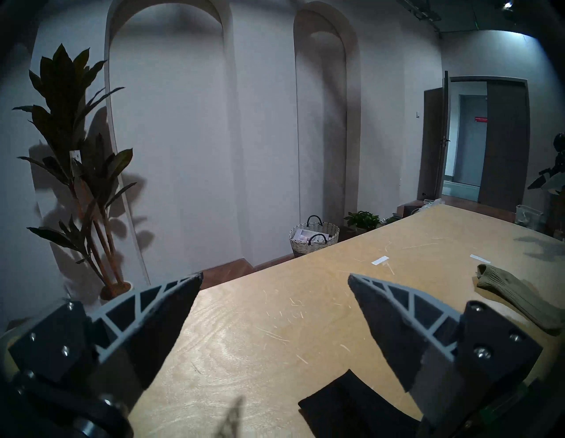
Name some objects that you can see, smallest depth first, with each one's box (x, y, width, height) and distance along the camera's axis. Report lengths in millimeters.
black cloth: [298, 370, 122, 68], 158 mm
wicker basket: [289, 215, 50, 42], 1479 mm
small green plant: [344, 211, 38, 20], 2043 mm
dark grey door: [417, 71, 32, 129], 3054 mm
dark grey door: [453, 95, 34, 91], 4149 mm

